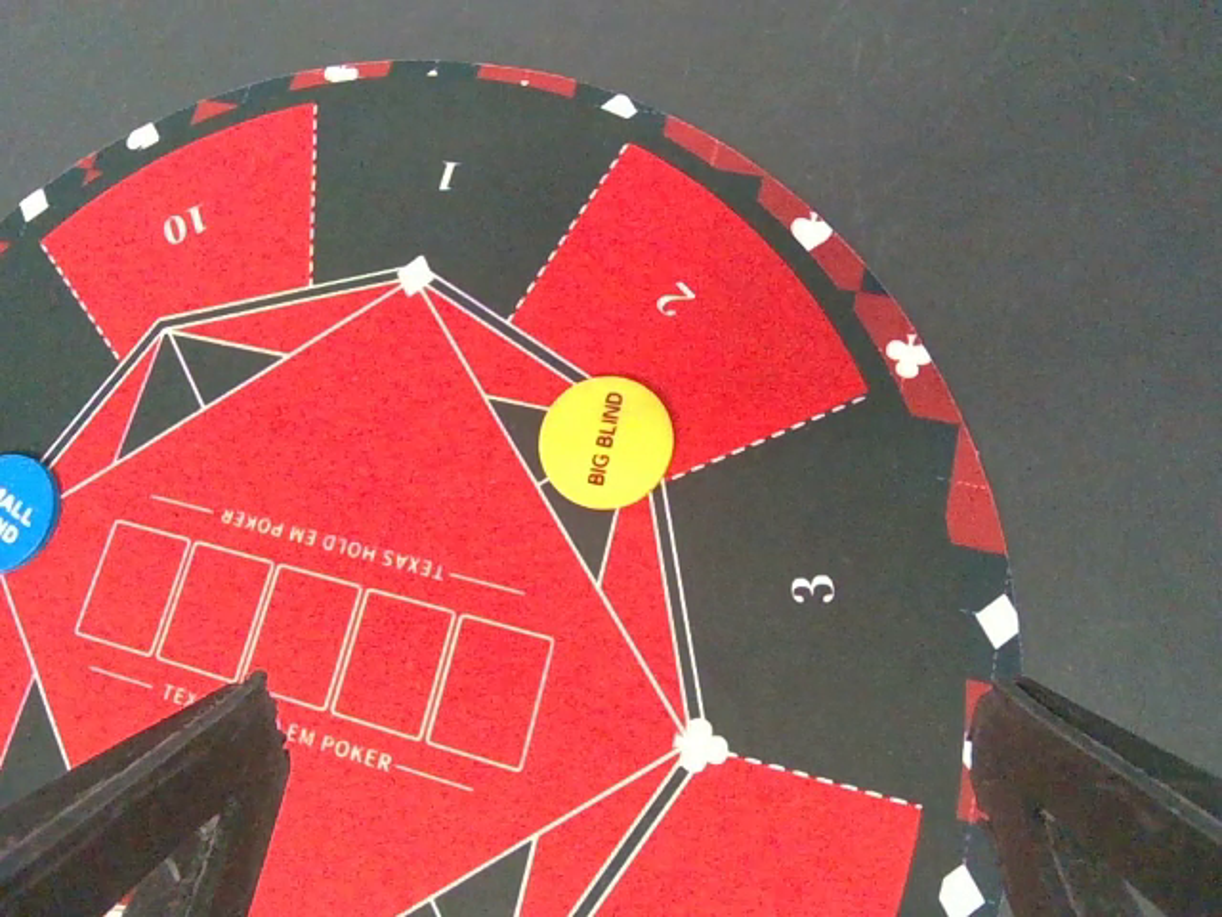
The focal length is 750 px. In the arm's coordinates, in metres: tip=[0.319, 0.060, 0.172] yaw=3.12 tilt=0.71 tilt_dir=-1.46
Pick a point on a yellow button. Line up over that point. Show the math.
Yellow button: at (608, 434)
Spot straight below the gripper: (674, 677)
Offset right in the picture ≈ -0.023 m
Offset up in the picture ≈ 0.084 m
Picture right, in the arm's axes = (cos(yaw), sin(yaw)) = (cos(3.12), sin(3.12)) = (-1.000, 0.022)
Picture up, in the arm's axes = (-sin(yaw), cos(yaw)) = (-0.022, -1.000)
Move = offset right × picture right + offset up × picture up = -0.023 × (-1.000, 0.022) + 0.084 × (-0.022, -1.000) = (0.021, -0.085) m
Goal = tip + move = (0.319, 0.060) + (0.021, -0.085) = (0.340, -0.025) m
Length of the move = √(0.021² + (-0.085)²) = 0.088 m
Lined up before the move (within 0.02 m)? 0.088 ≥ 0.02, so no
